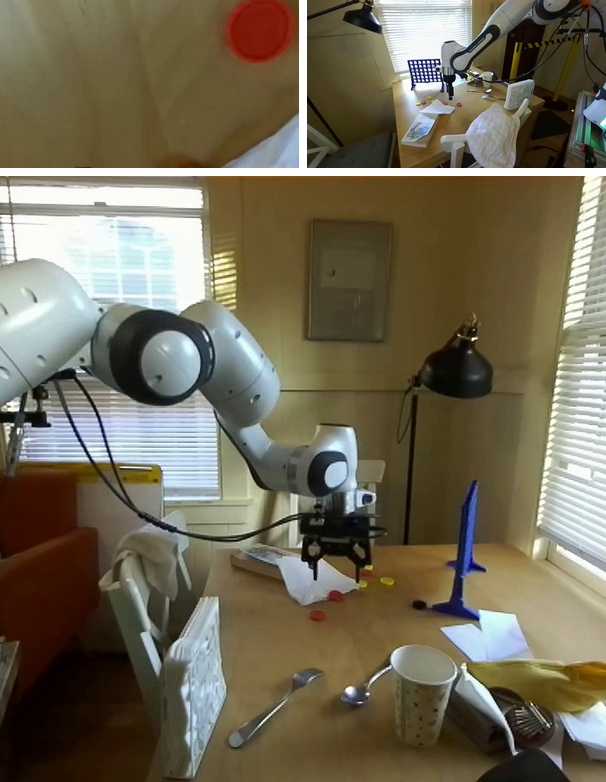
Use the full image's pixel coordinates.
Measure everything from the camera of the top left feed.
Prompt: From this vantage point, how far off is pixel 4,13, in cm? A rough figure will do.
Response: 20 cm

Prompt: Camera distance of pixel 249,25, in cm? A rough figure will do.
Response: 20 cm

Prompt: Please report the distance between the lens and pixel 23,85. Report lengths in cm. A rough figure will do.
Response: 21 cm

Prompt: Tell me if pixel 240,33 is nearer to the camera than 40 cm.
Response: Yes

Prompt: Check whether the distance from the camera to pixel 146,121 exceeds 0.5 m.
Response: No

